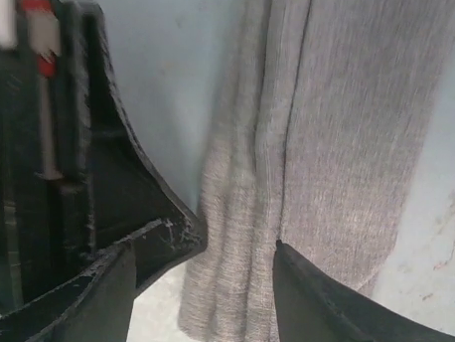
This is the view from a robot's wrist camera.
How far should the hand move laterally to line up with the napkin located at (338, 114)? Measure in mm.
Right by 58 mm
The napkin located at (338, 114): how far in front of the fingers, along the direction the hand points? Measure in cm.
Approx. 6.3 cm
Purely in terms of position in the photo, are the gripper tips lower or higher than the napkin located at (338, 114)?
Lower
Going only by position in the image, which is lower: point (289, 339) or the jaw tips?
Point (289, 339)
